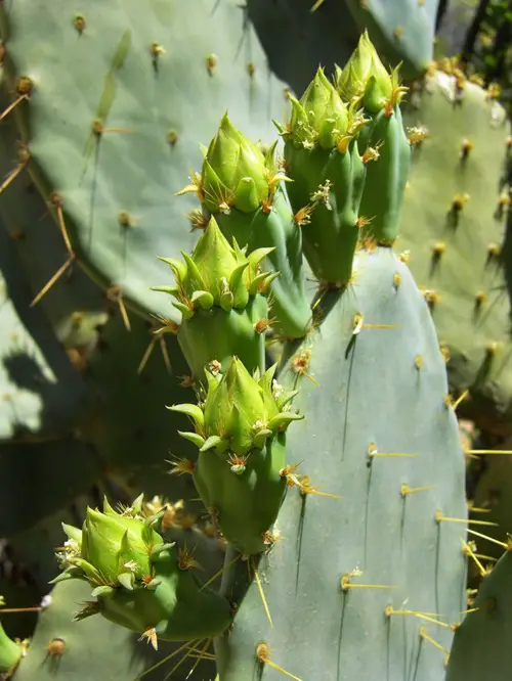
<question>What's the straight distance from the point at (108, 211) over to the prickly pear cactus seen at (140, 577)? I need it in inches.</question>
<answer>8.3</answer>
<question>Please estimate how far the point at (84, 566) lies from the cactus fruit seen at (256, 218). I need it in inches.</question>
<answer>5.2</answer>
<question>I'd like the distance from the camera to the prickly pear cactus seen at (140, 577). I need it in inches.</question>
<answer>14.3</answer>
<question>How far from the camera would you say the cactus fruit seen at (256, 218) is? I need it in inches.</question>
<answer>16.1</answer>
<question>Has the cactus flower bud seen at (242, 453) got more than 20 in of space between it and the camera? Yes or no?</question>
<answer>no</answer>
<question>Find the depth of the point at (108, 211). I need it in inches.</question>
<answer>20.8</answer>
<question>Find the distance between the point at (166, 36) and the camera. I need it in inches.</question>
<answer>21.3</answer>
<question>How far do you reckon the cactus flower bud seen at (242, 453) is from the point at (166, 36)? I need it in inches.</question>
<answer>9.7</answer>
